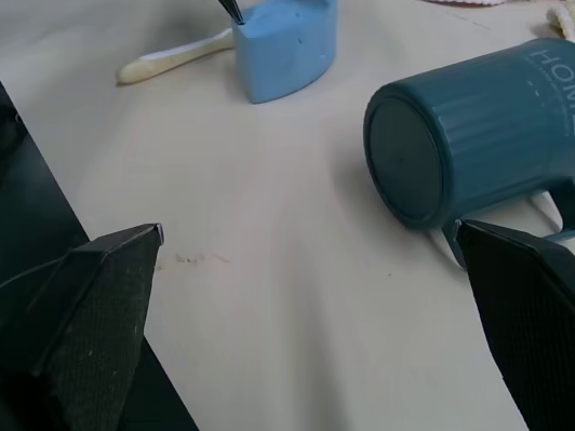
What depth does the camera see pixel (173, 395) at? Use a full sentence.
The scene depth at pixel (173, 395) is 171mm.

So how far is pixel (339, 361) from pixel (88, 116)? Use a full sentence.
A string stretched from pixel (339, 361) to pixel (88, 116) would measure 245mm.

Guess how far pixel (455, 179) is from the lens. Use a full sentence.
From the viewpoint of this photo, pixel (455, 179) is 187mm away.

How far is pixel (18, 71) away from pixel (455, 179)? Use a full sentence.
Taking depth into account, pixel (18, 71) and pixel (455, 179) are 348mm apart.

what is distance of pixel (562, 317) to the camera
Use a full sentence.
Looking through the camera, pixel (562, 317) is about 63mm away.

